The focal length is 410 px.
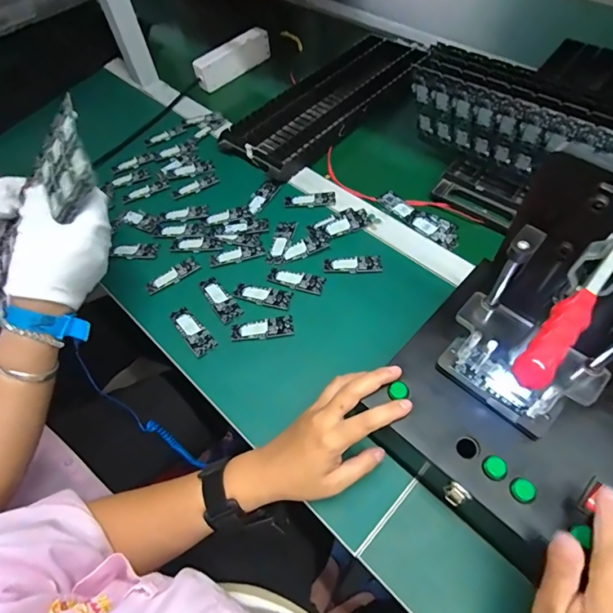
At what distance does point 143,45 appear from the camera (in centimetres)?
79.5

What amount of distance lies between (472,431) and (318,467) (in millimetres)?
132

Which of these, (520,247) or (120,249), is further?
(120,249)

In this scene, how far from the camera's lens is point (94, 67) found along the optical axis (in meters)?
0.877

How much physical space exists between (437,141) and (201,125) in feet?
1.333

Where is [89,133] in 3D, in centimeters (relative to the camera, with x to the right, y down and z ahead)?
(-53.6, -42.7, 102.4)

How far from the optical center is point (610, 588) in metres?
0.249

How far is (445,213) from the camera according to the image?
1.934 ft

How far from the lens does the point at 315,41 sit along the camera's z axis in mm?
1016

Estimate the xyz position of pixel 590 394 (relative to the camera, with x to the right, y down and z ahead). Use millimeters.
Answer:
(216, 67, 315)

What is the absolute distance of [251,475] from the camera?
0.371 metres

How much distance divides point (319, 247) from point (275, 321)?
125mm

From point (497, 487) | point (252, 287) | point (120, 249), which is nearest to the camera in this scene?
point (497, 487)

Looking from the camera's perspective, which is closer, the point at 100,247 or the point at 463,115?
the point at 100,247

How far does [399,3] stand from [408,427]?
1.150 meters

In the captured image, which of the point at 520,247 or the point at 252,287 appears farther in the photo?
the point at 252,287

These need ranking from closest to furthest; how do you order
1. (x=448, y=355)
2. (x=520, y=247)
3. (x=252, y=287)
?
(x=520, y=247) → (x=448, y=355) → (x=252, y=287)

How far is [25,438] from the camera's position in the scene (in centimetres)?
40.4

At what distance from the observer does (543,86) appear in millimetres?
469

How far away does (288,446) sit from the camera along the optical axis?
36.9 centimetres

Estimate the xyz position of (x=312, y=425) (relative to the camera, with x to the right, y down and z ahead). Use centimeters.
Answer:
(0.5, 10.4, 36.3)

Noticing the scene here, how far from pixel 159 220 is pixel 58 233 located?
0.773 feet

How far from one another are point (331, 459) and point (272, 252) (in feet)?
0.977
